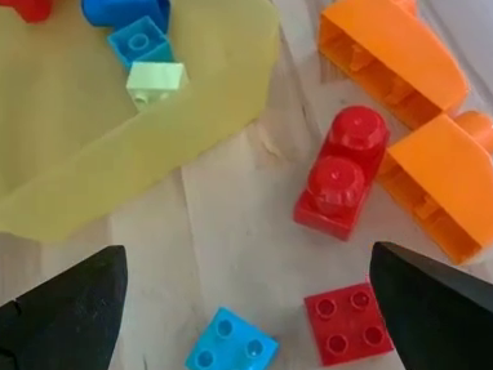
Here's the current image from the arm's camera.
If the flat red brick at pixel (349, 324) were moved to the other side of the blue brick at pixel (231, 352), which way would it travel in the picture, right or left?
Left.
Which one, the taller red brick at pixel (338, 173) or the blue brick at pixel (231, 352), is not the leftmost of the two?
The taller red brick.
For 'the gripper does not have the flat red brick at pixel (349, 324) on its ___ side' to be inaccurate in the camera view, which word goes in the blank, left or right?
Right.
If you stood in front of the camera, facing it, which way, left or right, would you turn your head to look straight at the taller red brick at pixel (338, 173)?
Left.
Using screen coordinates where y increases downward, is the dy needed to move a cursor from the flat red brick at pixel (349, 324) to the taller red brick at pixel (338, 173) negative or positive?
Negative.
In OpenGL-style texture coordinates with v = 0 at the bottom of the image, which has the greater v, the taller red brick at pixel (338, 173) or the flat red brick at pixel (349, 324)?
The taller red brick.
